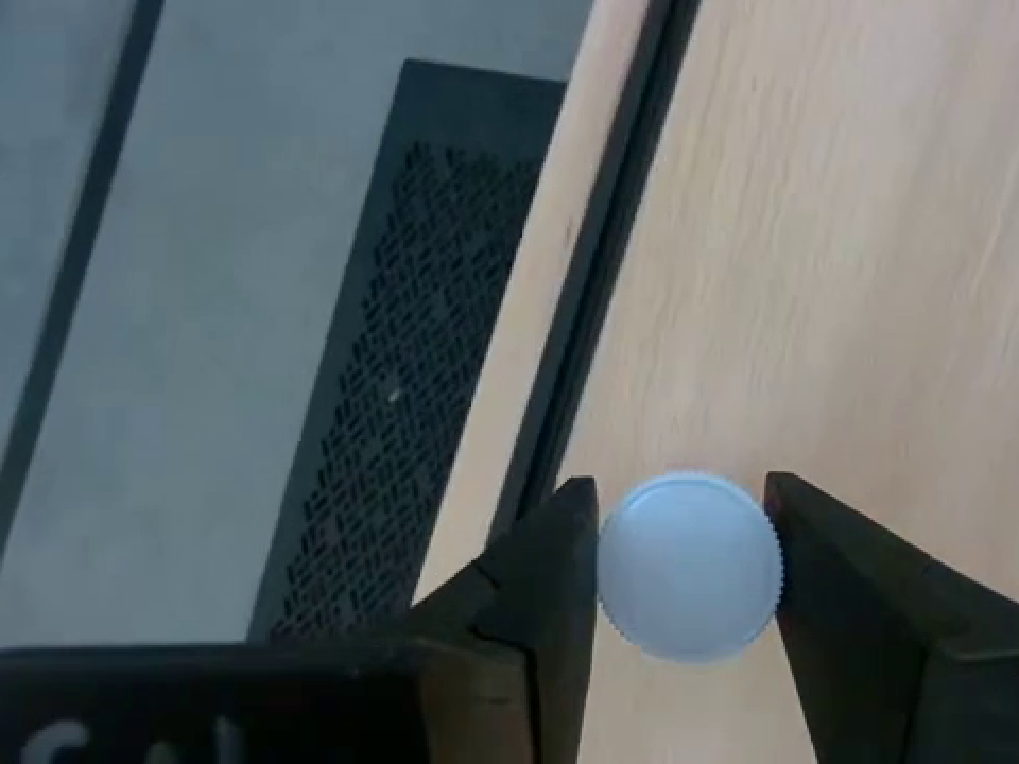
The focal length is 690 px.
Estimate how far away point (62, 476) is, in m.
1.277
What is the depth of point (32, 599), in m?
1.269
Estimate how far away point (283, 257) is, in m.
1.179
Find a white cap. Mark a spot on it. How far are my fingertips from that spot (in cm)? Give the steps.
Where the fingertips would meet: at (677, 509), depth ≈ 11.0 cm
White cap: at (688, 550), depth ≈ 9.2 cm
Forward = object depth − fingertip depth = 9.2 − 11.0 = -1.8 cm
Right of the fingertips ≈ 0.0 cm
Down from the fingertips ≈ 0.3 cm
Total distance = √(forward² + right² + down²) = √((-1.8)² + 0.0² + 0.3²) = 1.8 cm
